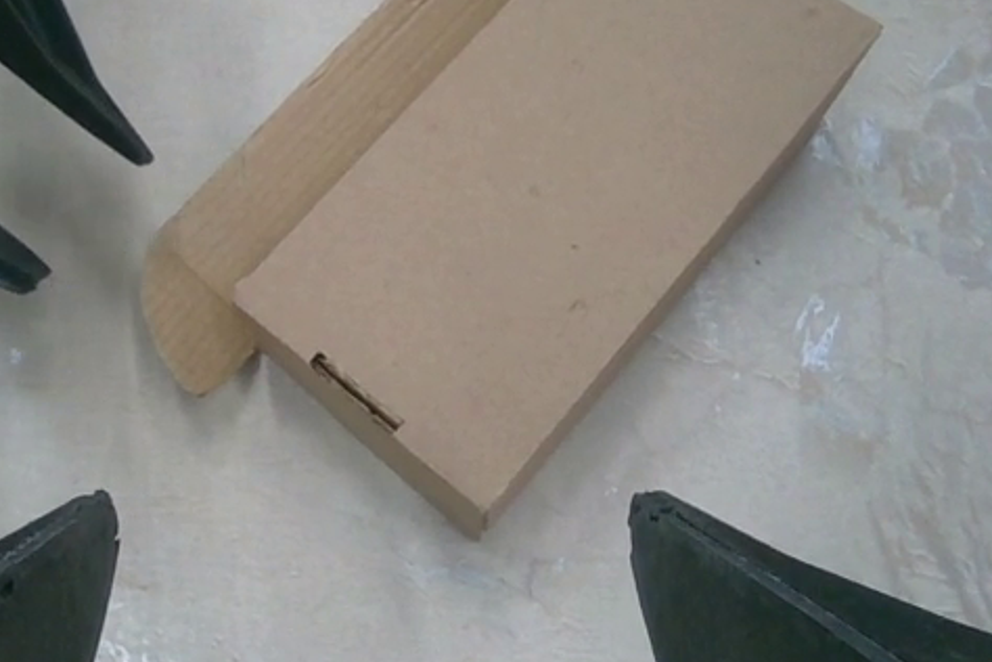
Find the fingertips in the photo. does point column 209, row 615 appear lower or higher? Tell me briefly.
In the photo, point column 209, row 615 appears lower than the fingertips.
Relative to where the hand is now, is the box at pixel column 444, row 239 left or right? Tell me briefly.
Right, no doubt.
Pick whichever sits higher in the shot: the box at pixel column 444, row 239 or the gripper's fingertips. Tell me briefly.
The box at pixel column 444, row 239 is higher in the shot.
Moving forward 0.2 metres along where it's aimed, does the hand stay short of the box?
no
